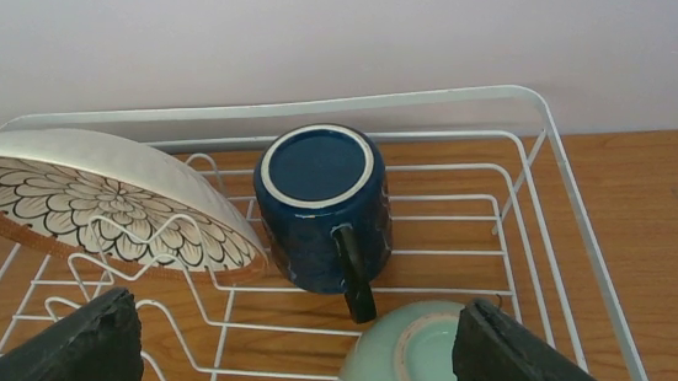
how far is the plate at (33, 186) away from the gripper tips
11.4in
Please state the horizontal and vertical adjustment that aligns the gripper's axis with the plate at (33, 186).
left by 7.1in, then down by 3.9in
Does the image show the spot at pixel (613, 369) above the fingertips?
no
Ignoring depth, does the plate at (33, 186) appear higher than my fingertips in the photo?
yes
